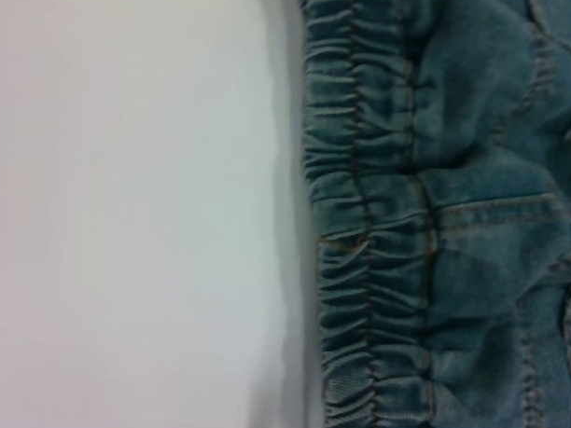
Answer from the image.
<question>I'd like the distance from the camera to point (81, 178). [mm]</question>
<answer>174 mm</answer>
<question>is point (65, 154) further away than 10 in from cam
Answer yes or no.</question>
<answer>No</answer>
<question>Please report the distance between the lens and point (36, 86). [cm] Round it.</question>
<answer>17 cm</answer>
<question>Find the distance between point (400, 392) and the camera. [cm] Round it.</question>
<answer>21 cm</answer>
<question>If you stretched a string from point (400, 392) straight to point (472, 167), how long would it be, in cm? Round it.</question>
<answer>9 cm</answer>
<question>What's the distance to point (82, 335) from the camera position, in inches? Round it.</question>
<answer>7 in</answer>
